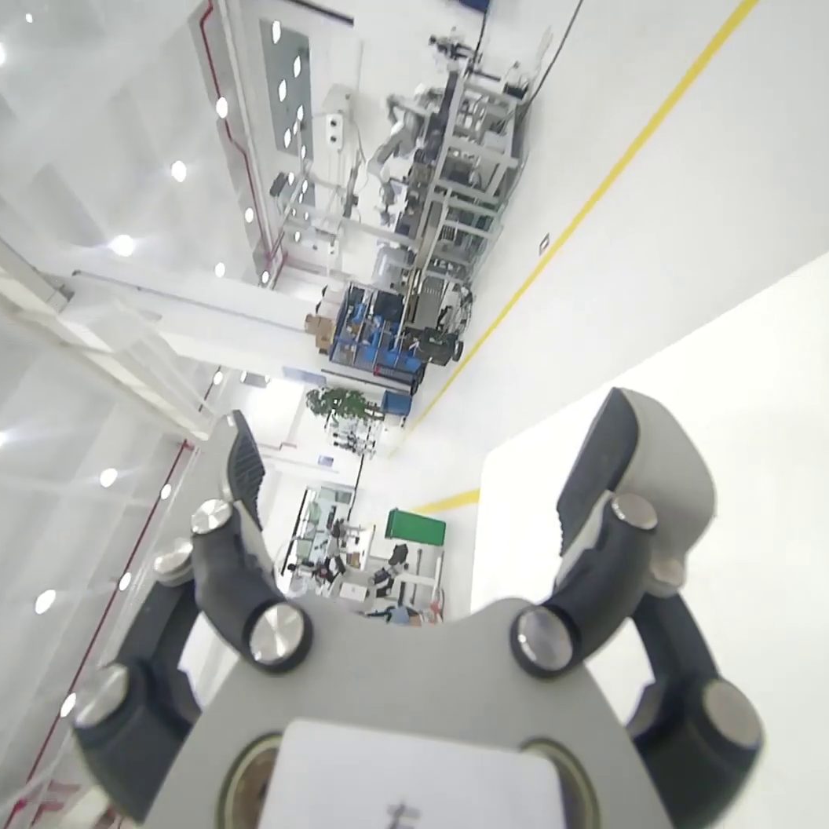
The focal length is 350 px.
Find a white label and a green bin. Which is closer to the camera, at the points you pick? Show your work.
White label: at (337, 776), depth ≈ 4.3 cm
Green bin: at (413, 527), depth ≈ 282.7 cm
Comparison: 4.3 < 282.7
Closer: white label
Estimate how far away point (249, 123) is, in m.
5.269
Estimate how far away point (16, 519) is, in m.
4.094
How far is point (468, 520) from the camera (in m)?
2.499
